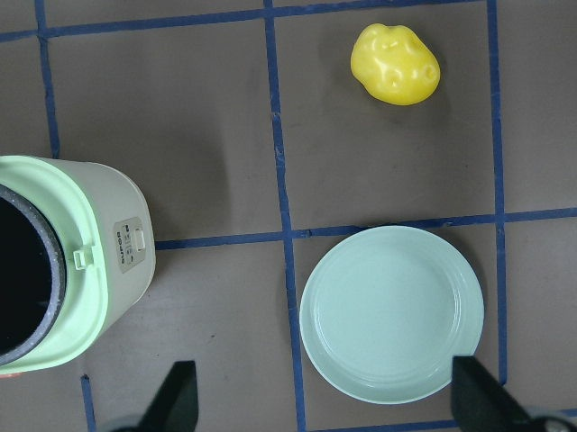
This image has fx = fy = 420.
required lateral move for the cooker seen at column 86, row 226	left
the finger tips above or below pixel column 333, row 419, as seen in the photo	above
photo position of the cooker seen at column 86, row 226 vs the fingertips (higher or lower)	higher
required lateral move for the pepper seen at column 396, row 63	right
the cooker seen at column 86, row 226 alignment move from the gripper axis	left: 16.4 cm, then up: 3.7 cm
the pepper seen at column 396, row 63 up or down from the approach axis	up
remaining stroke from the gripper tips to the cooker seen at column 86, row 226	15.4 cm
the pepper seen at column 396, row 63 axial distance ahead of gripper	26.4 cm
